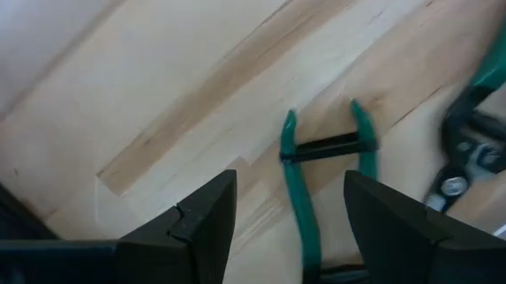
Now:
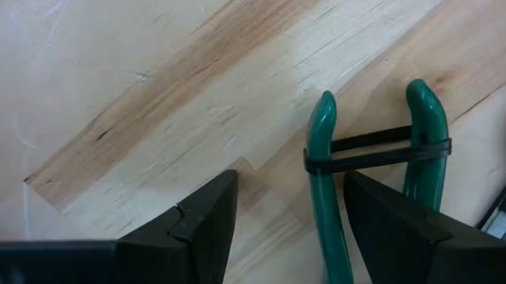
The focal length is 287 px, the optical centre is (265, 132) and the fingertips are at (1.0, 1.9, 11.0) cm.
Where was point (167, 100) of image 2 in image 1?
[188, 118]
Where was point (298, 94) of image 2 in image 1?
[276, 111]
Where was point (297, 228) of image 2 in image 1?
[280, 210]
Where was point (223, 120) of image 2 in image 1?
[226, 131]
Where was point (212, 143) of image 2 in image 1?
[219, 147]
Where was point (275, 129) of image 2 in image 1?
[261, 136]
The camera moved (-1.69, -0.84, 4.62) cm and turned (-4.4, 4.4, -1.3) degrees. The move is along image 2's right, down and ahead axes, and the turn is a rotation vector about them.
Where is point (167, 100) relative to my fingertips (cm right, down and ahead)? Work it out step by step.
In image 1: (188, 118)
Lens distortion: small
Corrected for the turn = (188, 118) rotated by (4.4, -4.4, 1.3) degrees = (164, 93)
Shift in y = 93 − 100 = -7 px, too small to triangulate
Depth by eye ≈ 9.8 cm
Right of the camera = (x − centre x) × depth ÷ focal length = (167 − 265) × 9.8 ÷ 287 = -3.3 cm
Down from the camera = (y − centre y) × depth ÷ focal length = (100 − 132) × 9.8 ÷ 287 = -1.1 cm
From the fingertips = (right, down, depth) − fingertips = (-3.3, -1.1, 9.8) − (1.0, 1.9, 11.0) = (-4.3, -3.0, -1.2) cm
Would closing now pinch that exact spot? no
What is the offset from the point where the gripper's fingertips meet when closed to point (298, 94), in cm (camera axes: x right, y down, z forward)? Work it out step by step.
In image 1: (276, 111)
Lens distortion: small
Corrected for the turn = (276, 111) rotated by (4.4, -4.4, 1.3) degrees = (255, 89)
Shift in x = 255 − 298 = -43 px
Pixels from centre = 255 − 265 = -10 px
Depth = (focal length × move right − pixels from centre × move ahead) ÷ shift = (287 × (-1.69) − (-10) × 4.62) ÷ (-43) = (-485.03 − (-46.2)) ÷ (-43) = -438.83 ÷ (-43) = 10.2 cm
Right of the camera = (x − centre x) × depth ÷ focal length = (298 − 265) × 10.2 ÷ 287 = 1.2 cm
Down from the camera = (y − centre y) × depth ÷ focal length = (94 − 132) × 10.2 ÷ 287 = -1.4 cm
From the fingertips = (right, down, depth) − fingertips = (1.2, -1.4, 10.2) − (1.0, 1.9, 11.0) = (0.2, -3.3, -0.8) cm
Would closing now pinch that exact spot? no
